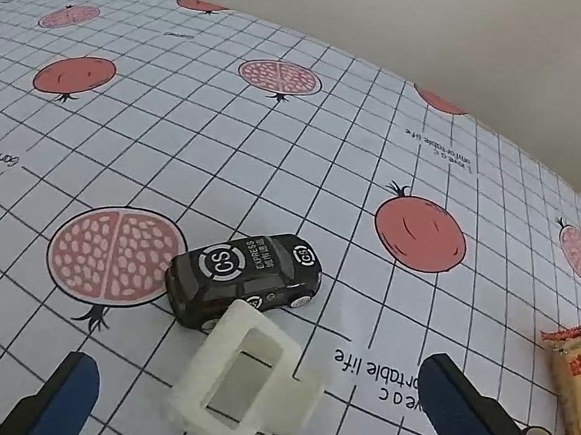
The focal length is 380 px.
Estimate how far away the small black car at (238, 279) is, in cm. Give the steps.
True size ≈ 7.1 cm
Endpoints: (169, 298), (317, 259)
Apparent size = √((317 − 169)² + (298 − 259)²) = 153 px
Distance from the camera = focal length × true size ÷ apparent size = 380 × 7.1 ÷ 153 = 17.6 cm
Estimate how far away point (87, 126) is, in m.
0.232
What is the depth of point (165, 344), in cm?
16.2
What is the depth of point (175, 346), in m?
0.162
